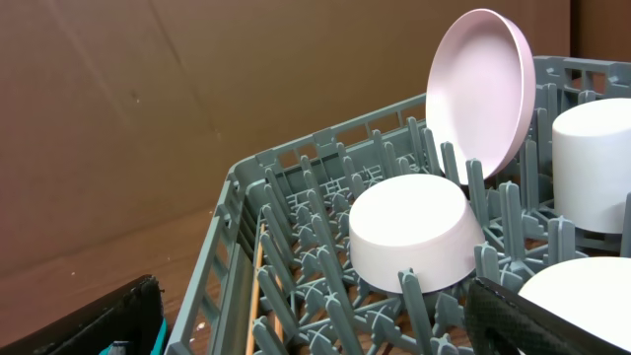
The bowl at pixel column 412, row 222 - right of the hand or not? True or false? True
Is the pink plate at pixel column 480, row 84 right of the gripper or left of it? Right
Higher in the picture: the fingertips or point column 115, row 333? The fingertips
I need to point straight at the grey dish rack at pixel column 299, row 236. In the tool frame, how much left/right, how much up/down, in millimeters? 19 mm to the left and 163 mm down
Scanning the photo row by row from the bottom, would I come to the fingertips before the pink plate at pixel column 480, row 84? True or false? True
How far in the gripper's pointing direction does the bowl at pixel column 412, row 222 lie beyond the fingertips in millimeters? Roughly 143 mm
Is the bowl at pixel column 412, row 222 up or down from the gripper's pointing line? Down
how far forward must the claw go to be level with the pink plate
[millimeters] Roughly 301 mm
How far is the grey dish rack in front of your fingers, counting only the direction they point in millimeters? Roughly 262 mm
